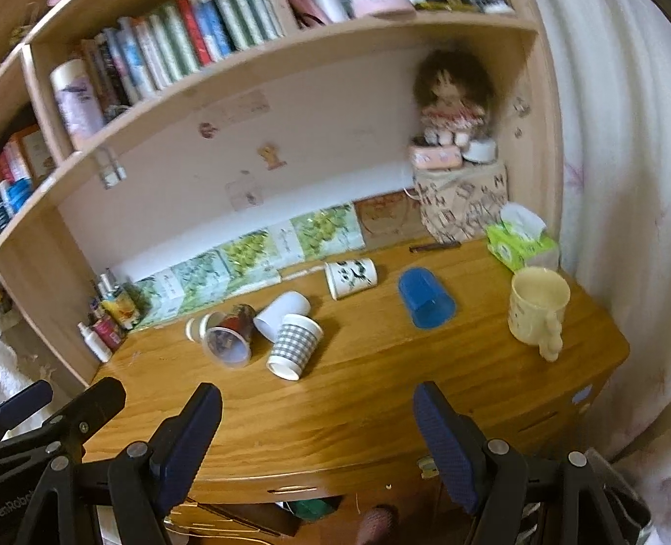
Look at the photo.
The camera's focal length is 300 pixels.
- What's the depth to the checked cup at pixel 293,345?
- About 429mm.
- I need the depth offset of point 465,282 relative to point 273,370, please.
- About 80mm.
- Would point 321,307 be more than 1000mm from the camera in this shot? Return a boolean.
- False
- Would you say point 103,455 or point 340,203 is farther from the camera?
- Point 340,203.
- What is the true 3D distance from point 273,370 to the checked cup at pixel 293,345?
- About 59mm.
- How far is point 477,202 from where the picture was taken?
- About 583mm.
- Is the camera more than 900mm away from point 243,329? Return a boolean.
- False
